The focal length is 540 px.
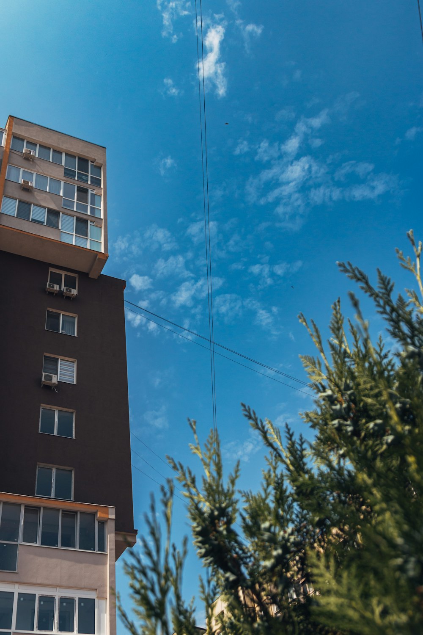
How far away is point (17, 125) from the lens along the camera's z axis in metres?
28.8

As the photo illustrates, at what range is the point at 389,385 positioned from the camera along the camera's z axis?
682cm

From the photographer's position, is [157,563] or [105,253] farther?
[105,253]

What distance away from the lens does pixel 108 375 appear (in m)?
24.1

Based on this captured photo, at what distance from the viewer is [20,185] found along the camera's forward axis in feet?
87.6

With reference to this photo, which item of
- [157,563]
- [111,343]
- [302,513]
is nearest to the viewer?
[157,563]

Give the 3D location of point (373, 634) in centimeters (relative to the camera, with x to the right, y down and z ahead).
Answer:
(142, 278, 477)

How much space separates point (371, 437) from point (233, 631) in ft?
10.4

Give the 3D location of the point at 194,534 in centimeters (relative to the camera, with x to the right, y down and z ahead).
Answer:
(-21, 271, 679)

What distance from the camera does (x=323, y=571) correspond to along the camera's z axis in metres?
5.27

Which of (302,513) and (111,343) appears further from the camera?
(111,343)

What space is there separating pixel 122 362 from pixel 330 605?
67.4 feet

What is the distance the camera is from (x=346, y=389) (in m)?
7.40

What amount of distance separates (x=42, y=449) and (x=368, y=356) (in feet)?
52.7

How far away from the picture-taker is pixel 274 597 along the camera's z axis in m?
6.89

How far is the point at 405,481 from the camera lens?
21.0 feet

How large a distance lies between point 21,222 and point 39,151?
547 cm

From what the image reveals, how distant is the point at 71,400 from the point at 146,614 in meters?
17.2

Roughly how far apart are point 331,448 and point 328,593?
6.69 ft

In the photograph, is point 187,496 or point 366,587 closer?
point 366,587

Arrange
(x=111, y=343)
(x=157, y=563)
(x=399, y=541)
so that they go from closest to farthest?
1. (x=399, y=541)
2. (x=157, y=563)
3. (x=111, y=343)

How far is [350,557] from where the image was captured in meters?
6.51

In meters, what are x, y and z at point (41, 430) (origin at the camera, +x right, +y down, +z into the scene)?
(-6.52, 4.33, 20.89)
